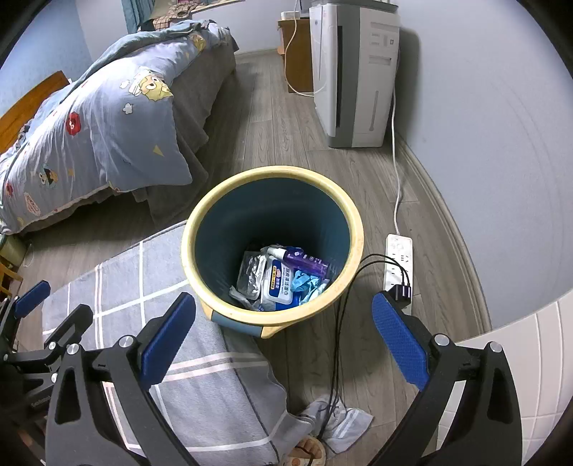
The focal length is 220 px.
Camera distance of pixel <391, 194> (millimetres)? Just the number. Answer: 655
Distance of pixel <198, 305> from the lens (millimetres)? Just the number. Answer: 277
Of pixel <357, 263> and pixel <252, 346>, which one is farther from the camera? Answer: pixel <252, 346>
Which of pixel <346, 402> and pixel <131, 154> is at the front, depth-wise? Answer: pixel <346, 402>
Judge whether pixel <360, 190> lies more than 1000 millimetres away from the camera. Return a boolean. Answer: False
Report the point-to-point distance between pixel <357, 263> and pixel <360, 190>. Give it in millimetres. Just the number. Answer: 478
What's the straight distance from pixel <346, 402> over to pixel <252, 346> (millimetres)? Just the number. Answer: 261
